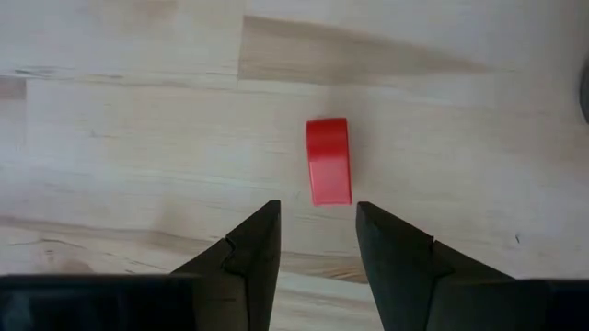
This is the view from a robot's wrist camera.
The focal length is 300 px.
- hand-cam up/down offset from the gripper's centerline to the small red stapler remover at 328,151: Up: 19 mm.
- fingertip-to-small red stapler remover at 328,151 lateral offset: Right: 3 mm.
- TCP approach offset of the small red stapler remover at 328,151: 24 mm.
